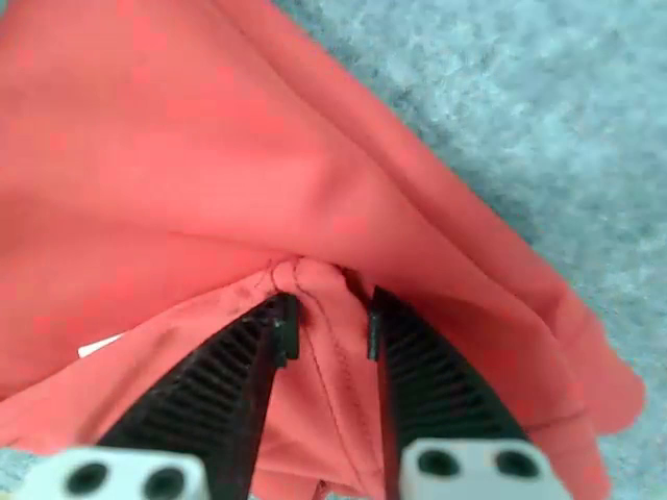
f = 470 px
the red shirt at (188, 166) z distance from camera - 11.1 cm.
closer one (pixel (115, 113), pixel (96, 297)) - Pixel (115, 113).
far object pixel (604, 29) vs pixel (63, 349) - Pixel (63, 349).
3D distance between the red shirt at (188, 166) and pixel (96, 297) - 5.4 cm.
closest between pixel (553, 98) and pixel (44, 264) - Pixel (553, 98).
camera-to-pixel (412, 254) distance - 11.4 cm.
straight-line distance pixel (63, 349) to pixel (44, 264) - 3.0 cm.
